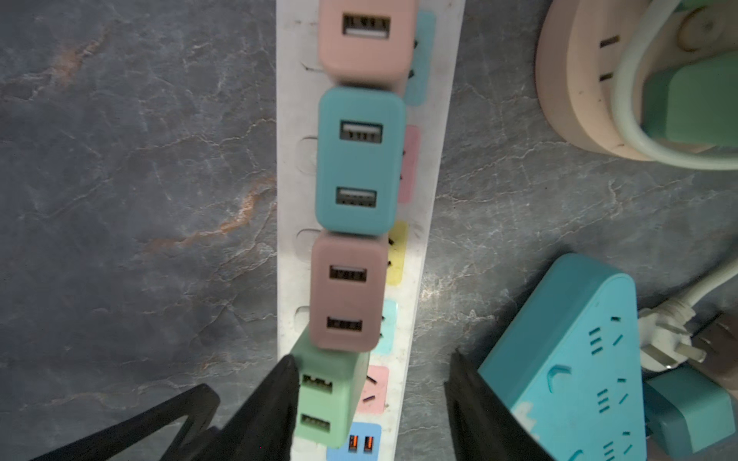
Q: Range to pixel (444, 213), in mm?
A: Around 160 mm.
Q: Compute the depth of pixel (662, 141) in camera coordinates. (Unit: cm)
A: Around 11.8 cm.
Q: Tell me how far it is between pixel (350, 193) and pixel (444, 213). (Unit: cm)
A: Around 8.9 cm.
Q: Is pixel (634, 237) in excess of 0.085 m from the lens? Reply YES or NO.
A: YES.
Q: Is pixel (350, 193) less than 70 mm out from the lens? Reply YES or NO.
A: NO.
